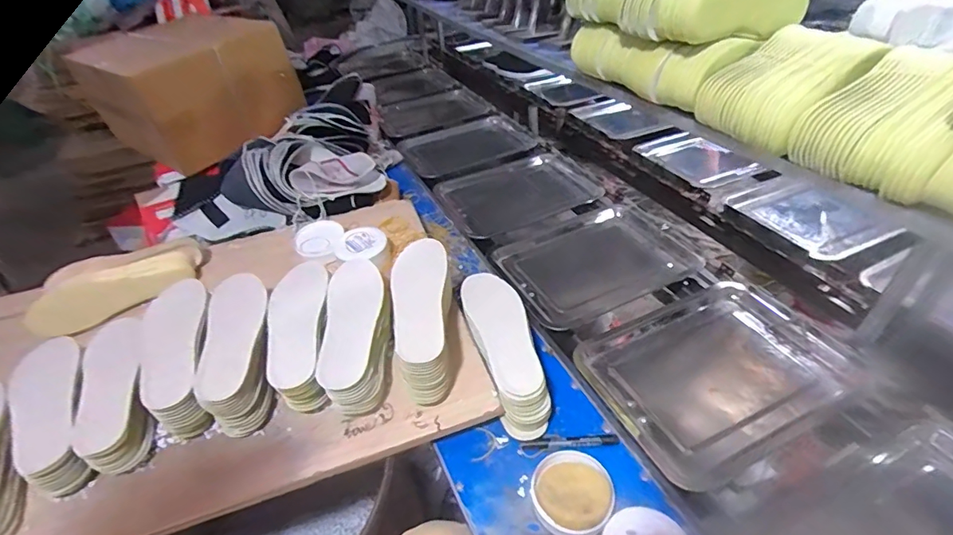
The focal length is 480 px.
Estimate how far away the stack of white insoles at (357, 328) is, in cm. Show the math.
Edge pixels: (367, 260), (346, 415)
True size across the view ≈ 24.3 cm
Apparent size = √((367 − 346)² + (415 − 260)²) = 156 px
Distance from the camera = focal length × true size ÷ apparent size = 480 × 24.3 ÷ 156 = 74.8 cm
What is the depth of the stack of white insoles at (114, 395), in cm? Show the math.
Edge pixels: (116, 319), (116, 474)
True size across the view ≈ 23.8 cm
Apparent size = 474 − 319 = 155 px
Distance from the camera = focal length × true size ÷ apparent size = 480 × 23.8 ÷ 155 = 73.7 cm
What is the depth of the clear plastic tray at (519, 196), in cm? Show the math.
Edge pixels: (447, 215), (586, 176)
True size across the view ≈ 35.8 cm
Apparent size = √((586 − 447)² + (215 − 176)²) = 144 px
Distance from the camera = focal length × true size ÷ apparent size = 480 × 35.8 ÷ 144 = 119.3 cm
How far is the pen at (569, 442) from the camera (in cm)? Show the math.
Edge pixels: (519, 444), (618, 439)
True size across the view ≈ 14.4 cm
Apparent size = √((618 − 519)² + (444 − 439)²) = 99 px
Distance from the camera = focal length × true size ÷ apparent size = 480 × 14.4 ÷ 99 = 69.8 cm
